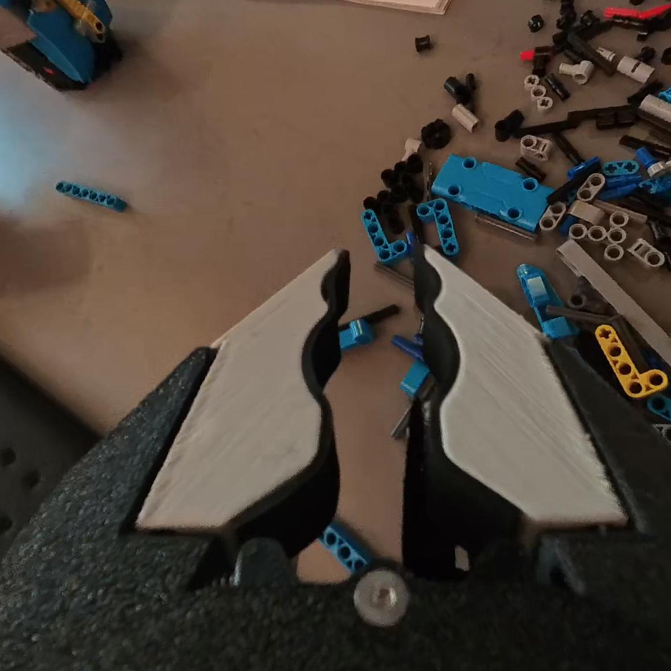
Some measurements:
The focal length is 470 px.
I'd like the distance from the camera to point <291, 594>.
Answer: 5.5 cm
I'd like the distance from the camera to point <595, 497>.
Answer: 6.4 cm
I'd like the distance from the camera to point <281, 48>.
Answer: 29.5 cm
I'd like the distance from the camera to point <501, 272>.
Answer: 21.2 cm
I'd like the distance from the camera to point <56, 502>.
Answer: 7.3 cm
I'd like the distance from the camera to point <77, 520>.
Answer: 7.0 cm
